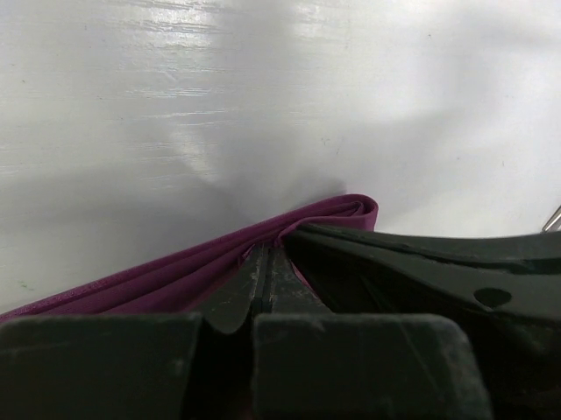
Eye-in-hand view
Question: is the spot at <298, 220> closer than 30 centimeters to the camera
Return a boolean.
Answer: true

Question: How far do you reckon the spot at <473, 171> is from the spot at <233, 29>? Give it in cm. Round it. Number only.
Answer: 19

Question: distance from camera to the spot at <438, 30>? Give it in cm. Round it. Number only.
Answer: 15

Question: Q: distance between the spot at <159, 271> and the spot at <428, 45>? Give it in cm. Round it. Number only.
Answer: 15

